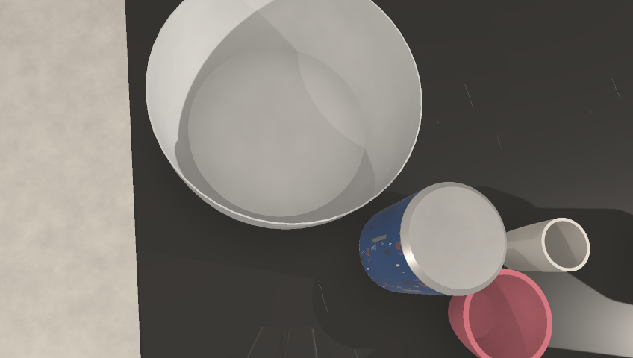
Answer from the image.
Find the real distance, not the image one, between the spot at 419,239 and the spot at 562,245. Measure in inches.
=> 7 in
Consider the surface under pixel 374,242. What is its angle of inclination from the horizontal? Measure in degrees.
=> 90°
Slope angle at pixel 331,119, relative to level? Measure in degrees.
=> 0°
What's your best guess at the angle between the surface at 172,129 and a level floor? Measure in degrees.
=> 73°
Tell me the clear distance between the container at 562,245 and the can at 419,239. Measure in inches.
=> 2 in
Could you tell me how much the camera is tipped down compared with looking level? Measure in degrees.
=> 74°
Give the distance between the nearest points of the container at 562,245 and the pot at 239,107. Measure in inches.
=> 5 in
